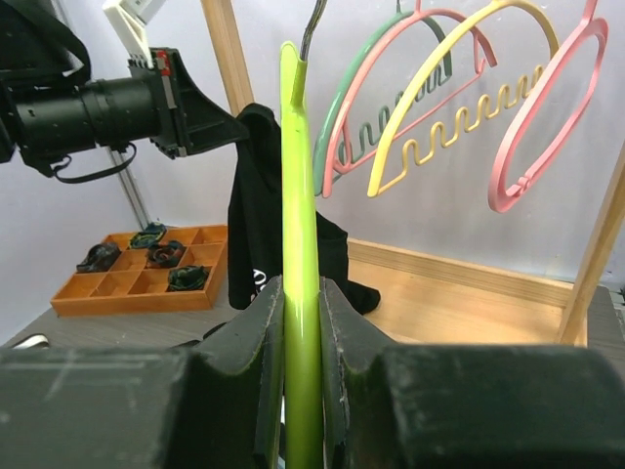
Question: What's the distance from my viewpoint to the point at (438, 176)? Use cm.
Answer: 74.6

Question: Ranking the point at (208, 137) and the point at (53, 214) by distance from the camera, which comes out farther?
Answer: point at (53, 214)

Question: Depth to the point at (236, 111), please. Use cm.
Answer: 60.3

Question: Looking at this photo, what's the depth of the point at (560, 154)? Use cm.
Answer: 64.3

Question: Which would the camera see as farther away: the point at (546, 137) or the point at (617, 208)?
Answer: point at (546, 137)

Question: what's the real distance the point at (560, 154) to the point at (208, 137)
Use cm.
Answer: 58.4

